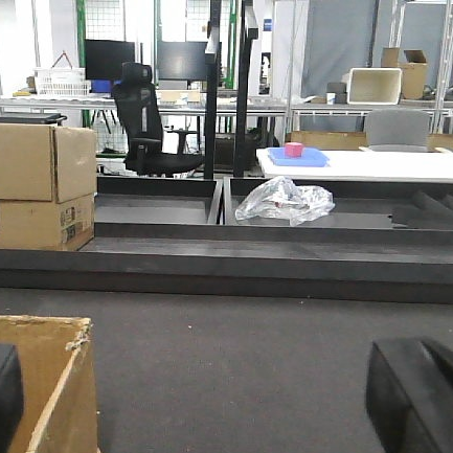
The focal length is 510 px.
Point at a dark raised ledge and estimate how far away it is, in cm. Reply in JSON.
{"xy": [272, 263], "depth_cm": 89.3}
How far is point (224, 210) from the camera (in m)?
1.485
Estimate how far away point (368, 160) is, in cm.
225.3
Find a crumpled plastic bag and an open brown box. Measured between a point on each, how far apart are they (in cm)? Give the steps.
Crumpled plastic bag: at (285, 200), depth ≈ 157.5 cm
Open brown box: at (58, 420), depth ≈ 35.0 cm
Gap across the image ≈ 44.8 cm
Depth gap = 157.5 − 35.0 = 122.5 cm
Total distance = √(gap across the image² + depth gap²) = √(44.8² + 122.5²) = 130.4 cm
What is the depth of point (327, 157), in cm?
231.5
